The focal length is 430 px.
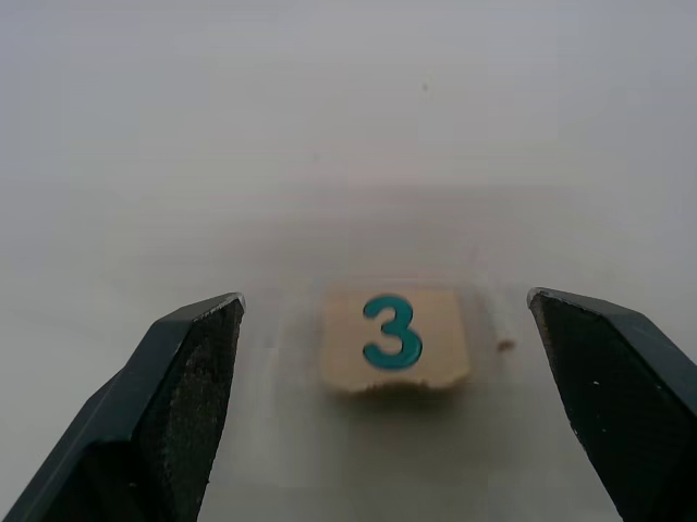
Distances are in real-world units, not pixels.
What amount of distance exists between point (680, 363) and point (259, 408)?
3.23 inches

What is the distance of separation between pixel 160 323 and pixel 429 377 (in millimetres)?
60

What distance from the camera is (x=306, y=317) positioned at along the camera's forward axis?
0.115 meters

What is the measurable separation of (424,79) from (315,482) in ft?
0.523

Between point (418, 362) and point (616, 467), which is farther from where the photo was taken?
point (418, 362)

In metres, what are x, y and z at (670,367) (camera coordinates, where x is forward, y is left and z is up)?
(0.062, -0.047, -0.016)

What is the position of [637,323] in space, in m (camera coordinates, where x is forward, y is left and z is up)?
(0.071, -0.048, -0.011)

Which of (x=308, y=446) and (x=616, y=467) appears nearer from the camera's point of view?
(x=616, y=467)

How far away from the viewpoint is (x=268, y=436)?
97mm

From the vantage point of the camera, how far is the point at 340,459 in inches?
3.68

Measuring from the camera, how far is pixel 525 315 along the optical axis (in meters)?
0.114

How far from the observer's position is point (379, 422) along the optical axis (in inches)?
3.87

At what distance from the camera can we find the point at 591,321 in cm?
7.6

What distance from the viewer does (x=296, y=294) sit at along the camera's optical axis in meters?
0.119

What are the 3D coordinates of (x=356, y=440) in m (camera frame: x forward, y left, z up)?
(0.096, -0.002, -0.040)

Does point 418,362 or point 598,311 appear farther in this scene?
point 418,362

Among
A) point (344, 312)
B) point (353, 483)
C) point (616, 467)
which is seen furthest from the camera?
point (344, 312)

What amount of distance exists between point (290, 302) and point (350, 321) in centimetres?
1.8

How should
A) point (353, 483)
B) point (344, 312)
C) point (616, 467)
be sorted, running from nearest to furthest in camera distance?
point (616, 467) → point (353, 483) → point (344, 312)

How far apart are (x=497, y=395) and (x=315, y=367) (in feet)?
0.144

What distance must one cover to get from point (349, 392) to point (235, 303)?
0.033m

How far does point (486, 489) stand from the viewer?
84 mm

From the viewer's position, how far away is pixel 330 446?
95 millimetres
